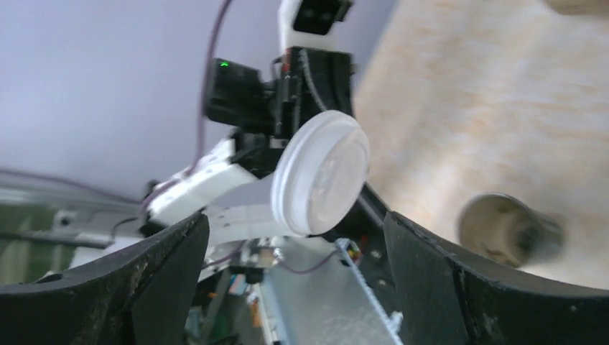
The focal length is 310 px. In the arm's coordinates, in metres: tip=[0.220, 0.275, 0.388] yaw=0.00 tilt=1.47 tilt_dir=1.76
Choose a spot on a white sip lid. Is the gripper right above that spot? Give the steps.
White sip lid: pixel (320, 177)
Where the gripper would land: right of the picture
Error right in the picture ≈ -0.014 m
Error up in the picture ≈ 0.034 m
Picture right, in the arm's axes = (cos(yaw), sin(yaw)) = (cos(0.00), sin(0.00)) = (1.000, 0.000)
Picture up, in the arm's axes = (-sin(yaw), cos(yaw)) = (0.000, 1.000)
Move = error right * picture right + error up * picture up = -0.014 * (1.000, 0.000) + 0.034 * (0.000, 1.000) = (-0.014, 0.034) m
Target = tip + move = (0.220, 0.275) + (-0.014, 0.034) = (0.206, 0.309) m
Length of the move = sqrt((-0.014)^2 + 0.034^2) = 0.037 m
Lined up (within 0.02 m)? 0.037 >= 0.02, so no
